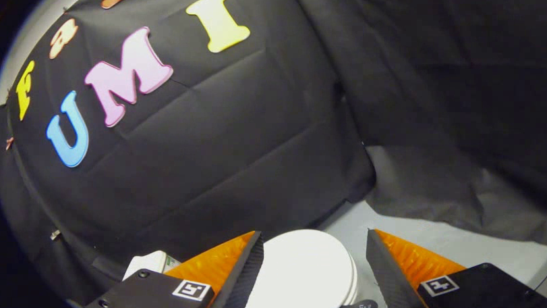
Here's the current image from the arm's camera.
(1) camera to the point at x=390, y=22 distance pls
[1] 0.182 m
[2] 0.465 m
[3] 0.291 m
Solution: 2
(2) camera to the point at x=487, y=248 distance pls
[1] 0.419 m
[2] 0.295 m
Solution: 1
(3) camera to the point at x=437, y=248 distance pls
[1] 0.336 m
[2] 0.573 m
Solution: 2
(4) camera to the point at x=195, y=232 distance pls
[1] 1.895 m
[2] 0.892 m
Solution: 2
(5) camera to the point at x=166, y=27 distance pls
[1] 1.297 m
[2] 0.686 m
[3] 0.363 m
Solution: 2
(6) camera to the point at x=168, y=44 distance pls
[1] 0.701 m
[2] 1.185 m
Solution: 1
